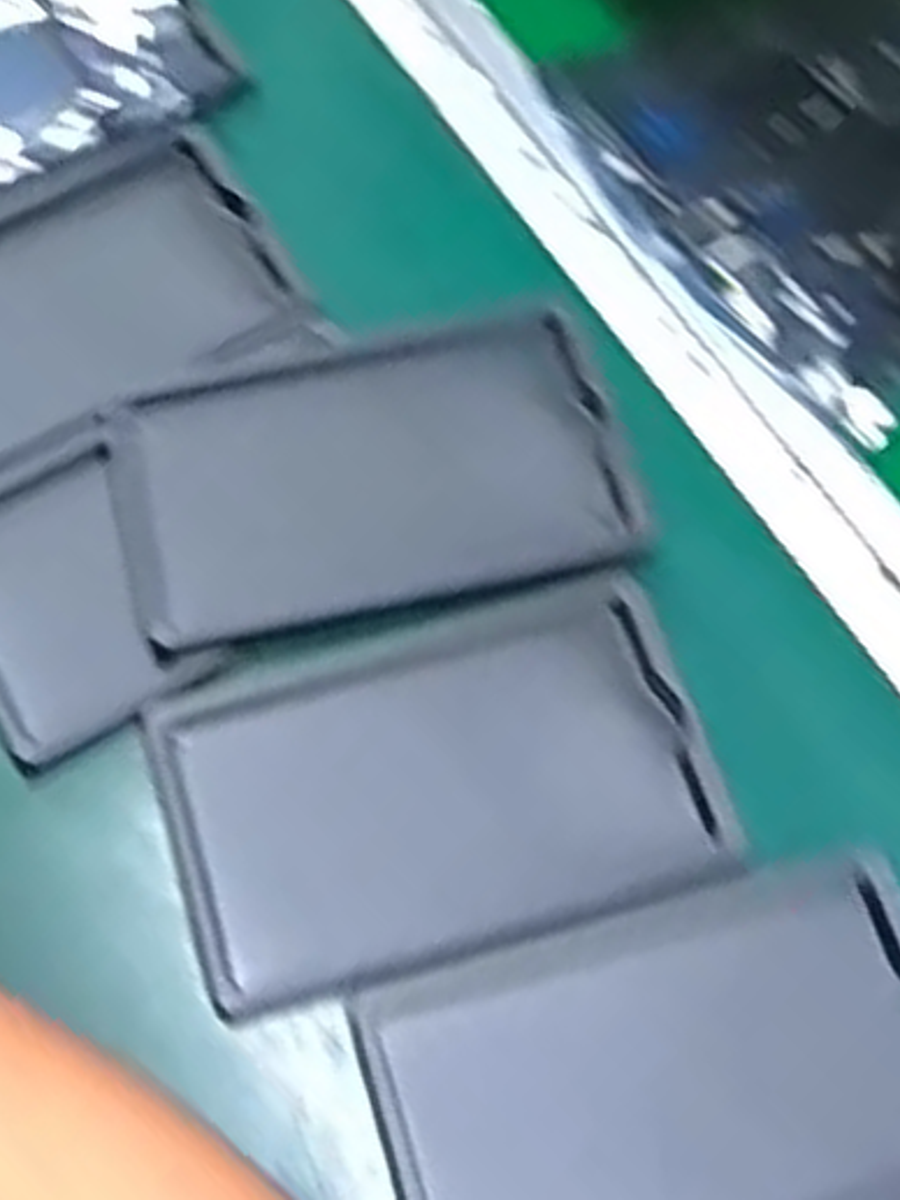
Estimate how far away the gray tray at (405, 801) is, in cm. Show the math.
Edge pixels: (181, 879), (696, 719)
Actual size ~ 16.1 cm
Apparent size = sqrt((696 - 181)**2 + (879 - 719)**2) = 539 px
Focal length ~ 1640 px
Depth = focal length * actual size / apparent size = 1640 * 16.1 / 539 = 49.0 cm
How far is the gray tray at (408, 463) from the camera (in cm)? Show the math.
Edge pixels: (122, 531), (612, 428)
Actual size ~ 16.1 cm
Apparent size = sqrt((612 - 122)**2 + (531 - 428)**2) = 501 px
Depth = focal length * actual size / apparent size = 1640 * 16.1 / 501 = 52.7 cm
